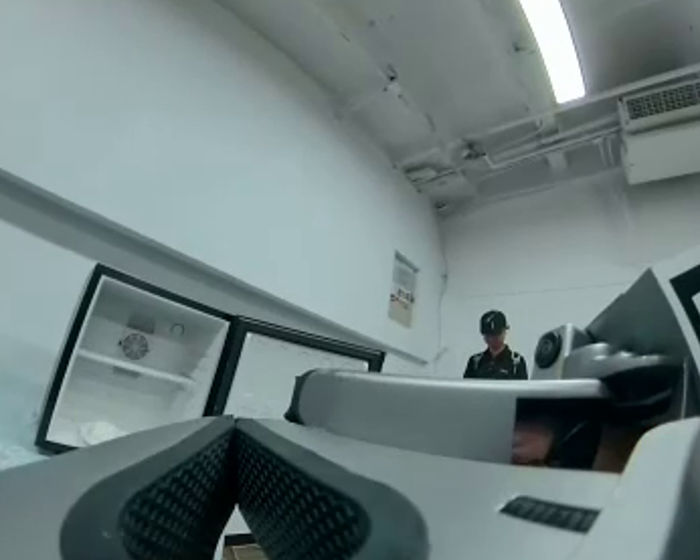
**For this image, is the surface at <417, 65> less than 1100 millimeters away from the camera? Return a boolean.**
false

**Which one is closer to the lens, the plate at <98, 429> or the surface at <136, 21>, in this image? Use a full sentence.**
Between the plate at <98, 429> and the surface at <136, 21>, the one closer to the camera is the plate at <98, 429>.

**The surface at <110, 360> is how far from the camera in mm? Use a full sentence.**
Relative to the camera, the surface at <110, 360> sits at a depth of 573 millimeters.

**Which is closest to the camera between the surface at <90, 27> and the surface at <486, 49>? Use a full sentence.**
From the camera's viewpoint, the closer of the surface at <90, 27> and the surface at <486, 49> is the surface at <90, 27>.

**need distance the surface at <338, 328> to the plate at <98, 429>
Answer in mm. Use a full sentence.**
The segment joining the surface at <338, 328> and the plate at <98, 429> has a length of 1536 millimeters.

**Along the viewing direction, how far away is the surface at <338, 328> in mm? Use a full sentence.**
The camera is separated from the surface at <338, 328> by 1976 millimeters.

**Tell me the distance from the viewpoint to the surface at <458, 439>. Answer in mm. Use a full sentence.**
By my estimate, the surface at <458, 439> is 91 millimeters from the camera.

